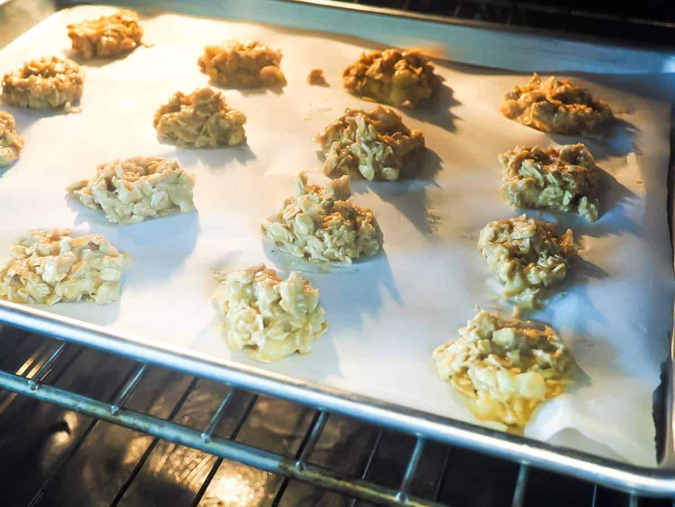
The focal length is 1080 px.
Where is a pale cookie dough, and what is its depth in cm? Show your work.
Pixel: (505, 367)
Edges: (433, 357), (572, 378)
Size in pixels = √((572 − 433)² + (378 − 357)²) = 141 px
True size ≈ 5.2 cm
Distance from the camera = focal length × true size / size in pixels = 1080 × 5.2 / 141 = 39.8 cm
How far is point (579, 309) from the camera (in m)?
0.435
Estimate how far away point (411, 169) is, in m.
0.513
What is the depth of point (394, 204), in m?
0.495
